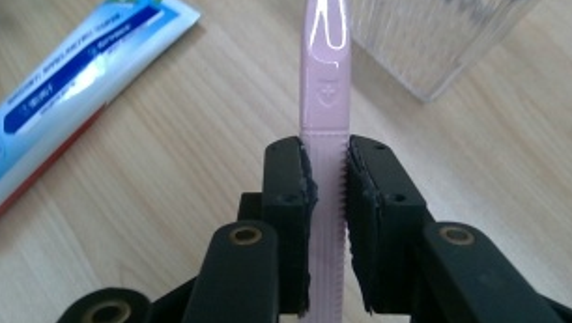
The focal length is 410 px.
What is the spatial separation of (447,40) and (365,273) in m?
0.129

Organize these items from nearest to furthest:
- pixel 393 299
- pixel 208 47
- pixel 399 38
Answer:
pixel 393 299, pixel 399 38, pixel 208 47

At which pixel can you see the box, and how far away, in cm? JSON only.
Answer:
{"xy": [457, 8], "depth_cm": 15.4}

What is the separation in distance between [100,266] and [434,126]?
0.201m

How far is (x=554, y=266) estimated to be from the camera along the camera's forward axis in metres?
0.210

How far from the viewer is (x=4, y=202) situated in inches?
8.60

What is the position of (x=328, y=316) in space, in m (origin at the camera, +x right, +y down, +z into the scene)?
(0.010, 0.037, 0.100)

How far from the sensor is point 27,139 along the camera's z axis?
21.2cm

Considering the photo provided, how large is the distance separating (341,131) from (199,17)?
0.187 meters

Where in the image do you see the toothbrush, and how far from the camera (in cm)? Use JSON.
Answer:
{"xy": [324, 64], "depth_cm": 8.9}

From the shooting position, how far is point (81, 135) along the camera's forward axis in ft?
0.790

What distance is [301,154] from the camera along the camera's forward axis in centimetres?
9.3

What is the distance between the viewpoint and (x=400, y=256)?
77mm

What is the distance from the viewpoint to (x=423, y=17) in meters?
0.173

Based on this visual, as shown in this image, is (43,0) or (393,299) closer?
(393,299)

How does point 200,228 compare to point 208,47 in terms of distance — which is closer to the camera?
point 200,228

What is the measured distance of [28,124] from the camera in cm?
21.2

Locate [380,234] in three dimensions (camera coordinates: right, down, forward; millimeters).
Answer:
(17, 13, 75)
